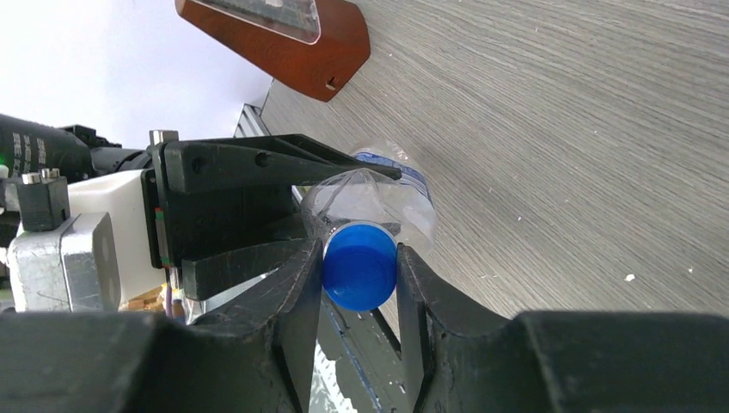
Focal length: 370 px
Which is closest to the camera between the spot at <28, 151> and the spot at <591, 208>?
spot at <28, 151>
Which is closest to the camera between the spot at <218, 161> and the spot at <704, 138>?
spot at <218, 161>
Which is closest to the camera between the spot at <239, 266> and the spot at <170, 25>?
spot at <239, 266>
Can you tell how far the spot at <417, 280> is from the camera? Report lengths in centimeters.
10.0
I need the actual distance from the spot at <704, 138> to the spot at <218, 161>, not the on-screen one. Report lengths in centimeters.
25.8
If you measured straight from the spot at <239, 266> to the spot at <170, 25> with a ruler, what would you get? Report lengths in centimeters.
55.7
What is the Euclidean distance between the spot at <28, 151> and the spot at <591, 208>? Report lengths in centimeters.
32.1
